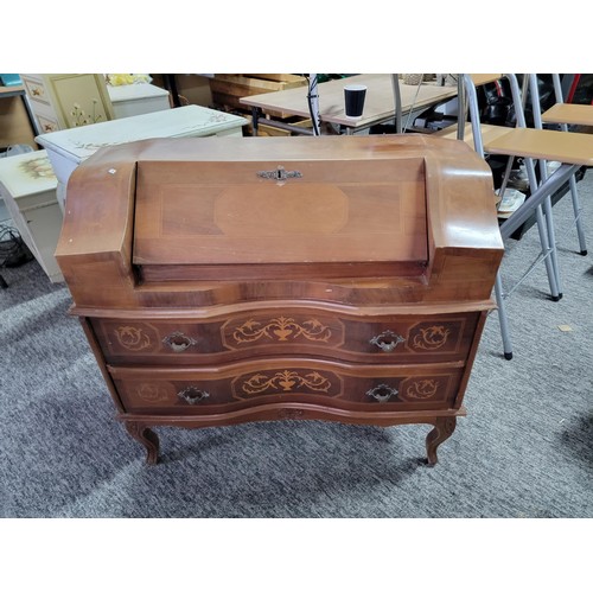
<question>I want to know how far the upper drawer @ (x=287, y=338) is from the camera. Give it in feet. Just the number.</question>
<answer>4.3</answer>
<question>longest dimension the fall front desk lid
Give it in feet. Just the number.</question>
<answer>2.0</answer>
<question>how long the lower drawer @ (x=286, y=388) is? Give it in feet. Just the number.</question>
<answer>2.7</answer>
